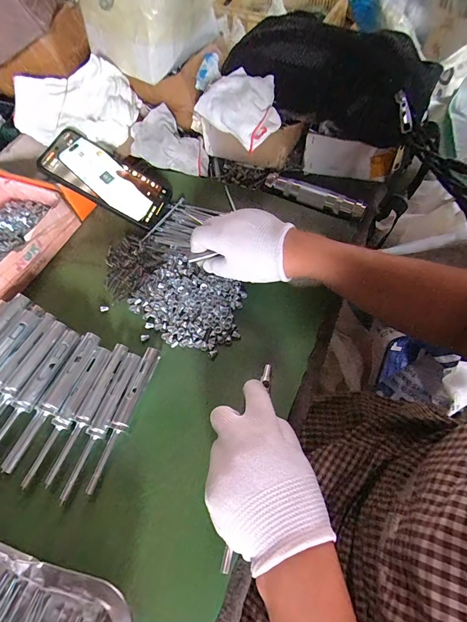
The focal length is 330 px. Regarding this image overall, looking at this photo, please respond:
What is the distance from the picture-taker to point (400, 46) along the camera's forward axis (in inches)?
13.70

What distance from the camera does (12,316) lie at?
13.96 inches

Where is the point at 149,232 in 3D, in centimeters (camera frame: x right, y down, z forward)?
(-11.4, -10.7, 44.6)

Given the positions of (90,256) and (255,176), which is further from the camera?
(255,176)

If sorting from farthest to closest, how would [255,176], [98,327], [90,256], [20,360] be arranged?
1. [255,176]
2. [90,256]
3. [98,327]
4. [20,360]

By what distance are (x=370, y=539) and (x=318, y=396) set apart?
0.175 m

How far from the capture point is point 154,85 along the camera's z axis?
1.461 ft

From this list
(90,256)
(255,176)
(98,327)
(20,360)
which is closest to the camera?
(20,360)

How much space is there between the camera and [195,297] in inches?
15.29

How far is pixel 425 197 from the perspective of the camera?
0.633 m

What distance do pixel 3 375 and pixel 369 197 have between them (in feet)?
1.733

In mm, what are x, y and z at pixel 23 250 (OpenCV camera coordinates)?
(-251, -72, 393)

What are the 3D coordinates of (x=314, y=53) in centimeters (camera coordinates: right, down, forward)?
(9.5, -30.2, 38.5)

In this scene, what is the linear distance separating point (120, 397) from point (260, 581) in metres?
0.199

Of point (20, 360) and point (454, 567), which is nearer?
point (454, 567)

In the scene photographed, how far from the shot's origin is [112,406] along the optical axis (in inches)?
13.01

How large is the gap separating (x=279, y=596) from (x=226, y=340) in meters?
0.219

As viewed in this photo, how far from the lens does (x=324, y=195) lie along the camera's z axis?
43.9 cm

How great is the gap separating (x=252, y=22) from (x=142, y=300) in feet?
3.659

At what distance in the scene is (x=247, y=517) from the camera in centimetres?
22.7

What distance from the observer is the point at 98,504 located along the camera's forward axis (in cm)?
29.8

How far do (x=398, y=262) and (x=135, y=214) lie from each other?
1.074ft

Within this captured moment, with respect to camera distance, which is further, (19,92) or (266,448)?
(19,92)
